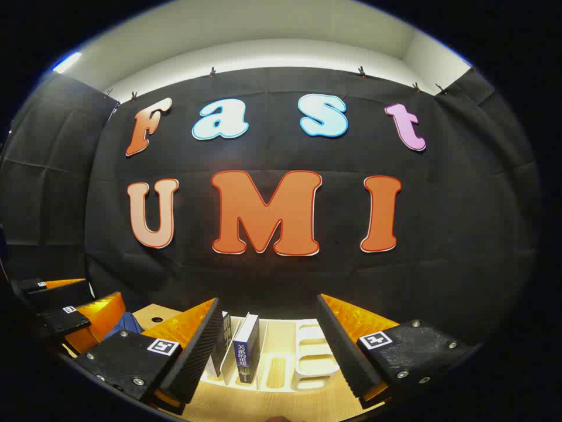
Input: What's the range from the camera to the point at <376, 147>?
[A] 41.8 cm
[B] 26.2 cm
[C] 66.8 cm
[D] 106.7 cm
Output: C
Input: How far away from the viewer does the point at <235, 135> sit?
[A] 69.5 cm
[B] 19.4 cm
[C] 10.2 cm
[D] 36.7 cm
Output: A
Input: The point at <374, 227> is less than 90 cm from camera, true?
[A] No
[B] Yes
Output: B
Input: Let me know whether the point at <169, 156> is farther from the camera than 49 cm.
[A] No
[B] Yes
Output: B
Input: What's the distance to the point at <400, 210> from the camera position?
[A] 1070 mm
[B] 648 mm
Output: B
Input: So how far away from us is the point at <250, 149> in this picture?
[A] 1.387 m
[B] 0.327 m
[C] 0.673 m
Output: C
